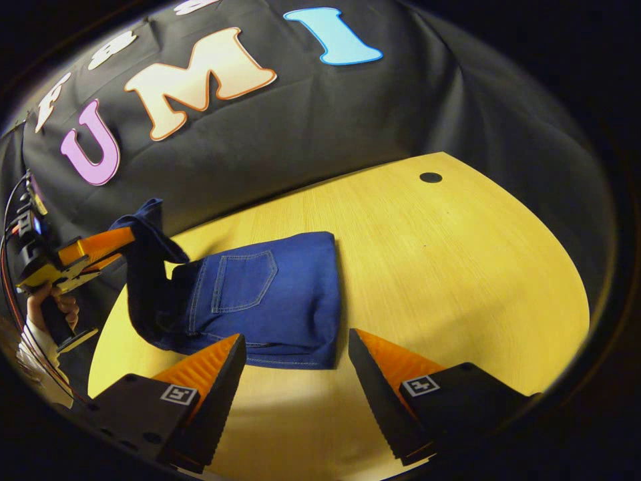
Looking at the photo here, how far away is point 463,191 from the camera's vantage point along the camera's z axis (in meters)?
0.40

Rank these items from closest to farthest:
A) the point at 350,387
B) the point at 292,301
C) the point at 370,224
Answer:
the point at 350,387, the point at 292,301, the point at 370,224

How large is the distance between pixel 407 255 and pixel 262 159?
0.44 meters

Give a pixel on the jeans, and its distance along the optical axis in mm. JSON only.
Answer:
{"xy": [266, 300], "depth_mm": 293}

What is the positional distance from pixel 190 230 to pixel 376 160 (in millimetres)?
644

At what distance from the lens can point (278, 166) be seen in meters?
0.54

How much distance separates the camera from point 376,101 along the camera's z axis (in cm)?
44.1

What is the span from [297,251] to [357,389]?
10.15 inches

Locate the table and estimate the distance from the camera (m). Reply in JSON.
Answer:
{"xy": [453, 267], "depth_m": 0.279}

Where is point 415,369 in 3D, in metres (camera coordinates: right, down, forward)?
(0.055, 0.077, 0.087)

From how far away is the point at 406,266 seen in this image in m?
0.31

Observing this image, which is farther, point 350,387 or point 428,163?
point 428,163

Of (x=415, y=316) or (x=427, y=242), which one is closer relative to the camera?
(x=415, y=316)

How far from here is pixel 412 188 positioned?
45.1 cm

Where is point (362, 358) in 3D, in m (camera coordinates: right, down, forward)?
(0.030, 0.085, 0.117)

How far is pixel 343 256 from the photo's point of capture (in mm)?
360

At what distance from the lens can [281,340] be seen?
9.24 inches

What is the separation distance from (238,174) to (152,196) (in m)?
0.31

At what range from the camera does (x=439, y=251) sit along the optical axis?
308 mm
